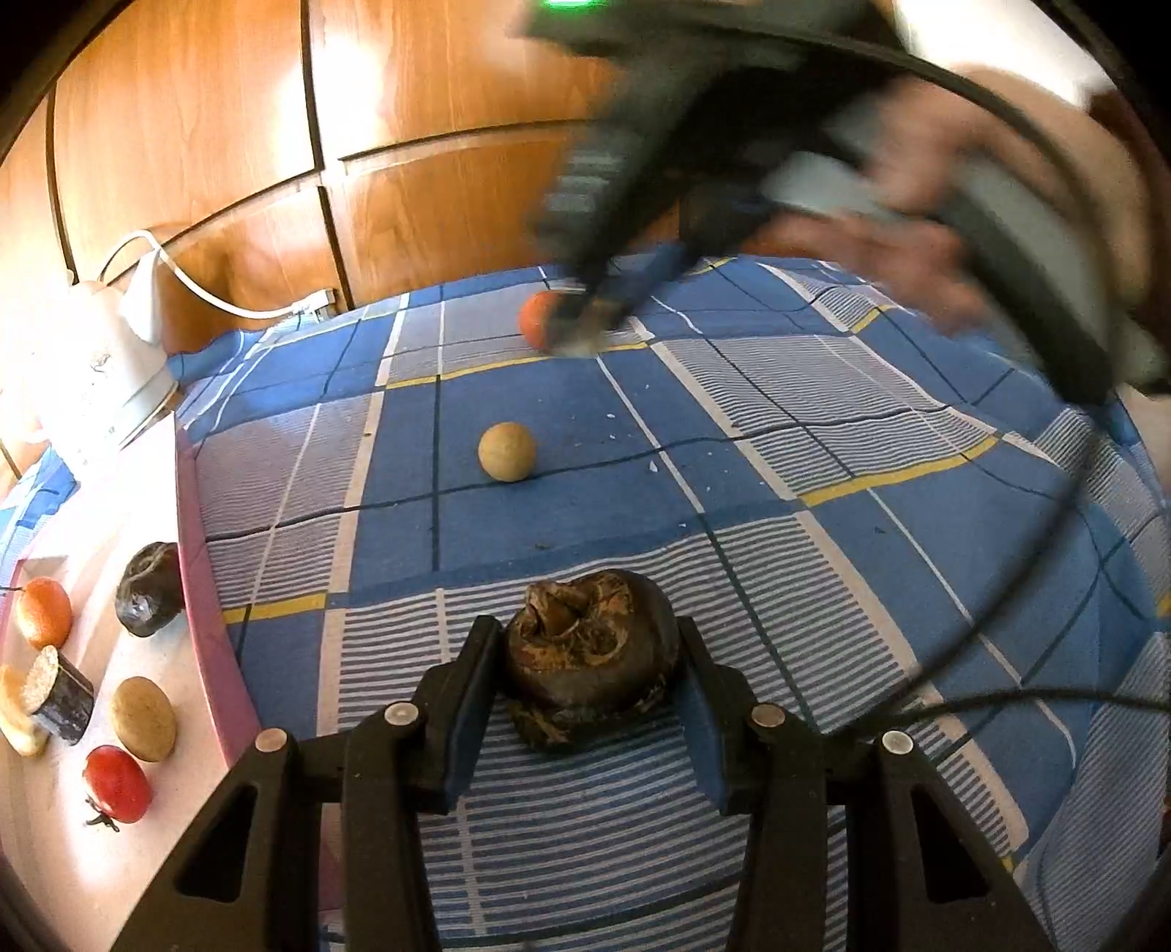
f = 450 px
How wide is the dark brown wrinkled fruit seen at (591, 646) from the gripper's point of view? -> Best guess: 4.0 centimetres.
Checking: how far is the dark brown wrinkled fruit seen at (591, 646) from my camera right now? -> Roughly 9.3 centimetres.
